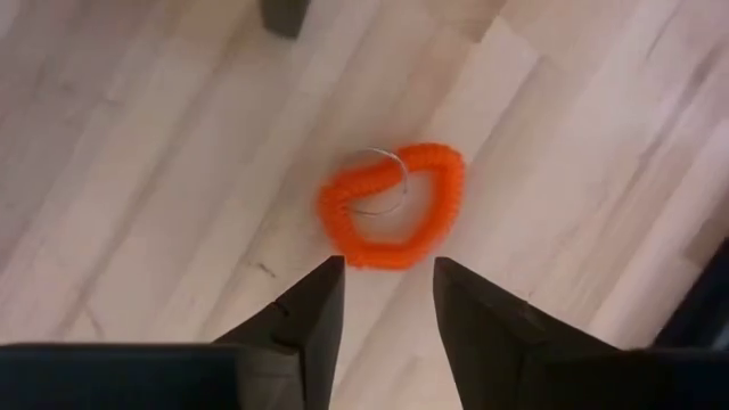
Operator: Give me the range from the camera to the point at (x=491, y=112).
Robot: about 5.4 in
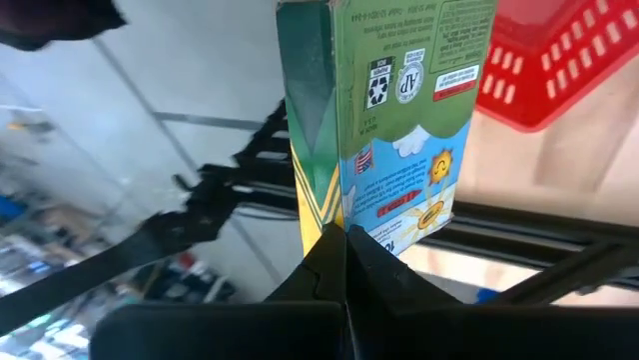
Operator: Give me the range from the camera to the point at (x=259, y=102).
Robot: about 62.8 in
